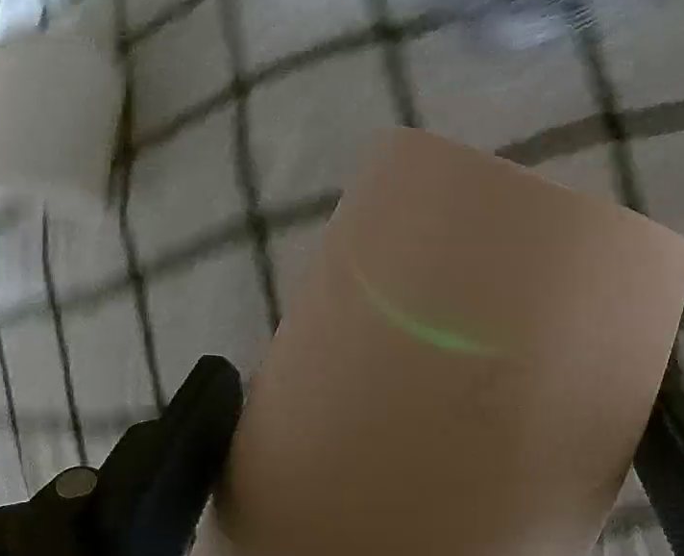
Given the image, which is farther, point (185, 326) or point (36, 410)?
point (36, 410)

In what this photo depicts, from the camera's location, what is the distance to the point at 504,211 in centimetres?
7.7

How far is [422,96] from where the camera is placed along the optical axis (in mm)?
172

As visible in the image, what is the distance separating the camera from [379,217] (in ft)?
0.284

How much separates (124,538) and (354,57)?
0.520 feet

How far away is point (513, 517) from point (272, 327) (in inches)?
4.97

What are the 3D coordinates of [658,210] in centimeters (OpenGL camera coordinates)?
(8.3, 1.6, -13.9)

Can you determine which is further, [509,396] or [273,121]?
[273,121]

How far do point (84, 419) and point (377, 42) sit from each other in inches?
7.81

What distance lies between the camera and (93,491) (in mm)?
76

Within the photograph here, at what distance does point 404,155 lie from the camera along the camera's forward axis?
0.087 m

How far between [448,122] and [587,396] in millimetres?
110

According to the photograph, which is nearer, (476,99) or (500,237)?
(500,237)

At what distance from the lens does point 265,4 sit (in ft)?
0.664

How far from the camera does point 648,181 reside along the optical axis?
0.460 feet

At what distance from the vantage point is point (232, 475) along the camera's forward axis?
0.093 meters

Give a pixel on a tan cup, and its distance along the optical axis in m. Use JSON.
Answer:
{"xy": [428, 458], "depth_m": 0.078}

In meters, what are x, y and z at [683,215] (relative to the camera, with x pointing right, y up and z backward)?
(0.089, 0.014, -0.136)
